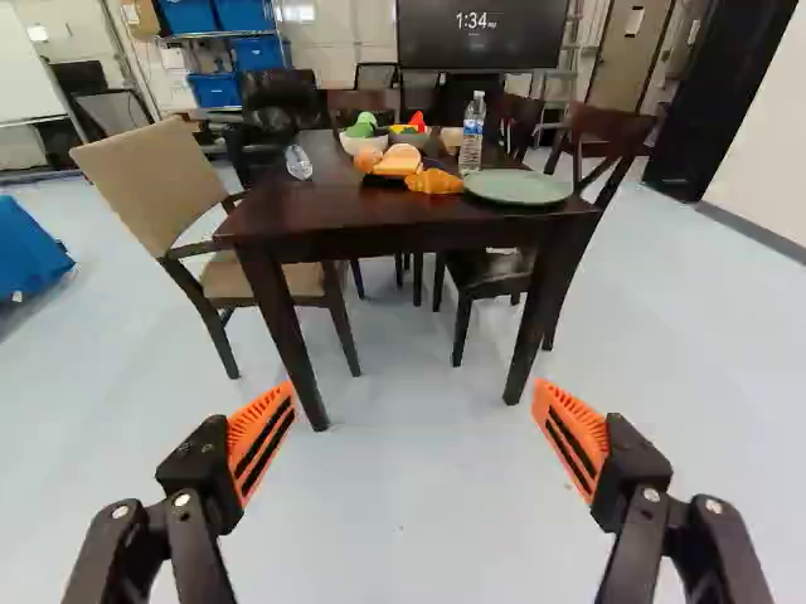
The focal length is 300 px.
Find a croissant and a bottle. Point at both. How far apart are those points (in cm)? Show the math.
Croissant: at (435, 181), depth ~ 68.4 cm
Bottle: at (476, 110), depth ~ 75.2 cm
Difference across the image ~ 24.3 cm
Depth difference = 75.2 - 68.4 = 6.8 cm
Straight-line distance = sqrt(difference across the image**2 + depth difference**2) = sqrt(24.3**2 + 6.8**2) = 25.2 cm
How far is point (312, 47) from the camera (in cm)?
313.8
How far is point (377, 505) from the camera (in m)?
0.849
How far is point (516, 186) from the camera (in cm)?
72.6
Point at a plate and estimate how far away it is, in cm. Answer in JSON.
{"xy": [522, 188], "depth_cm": 71.7}
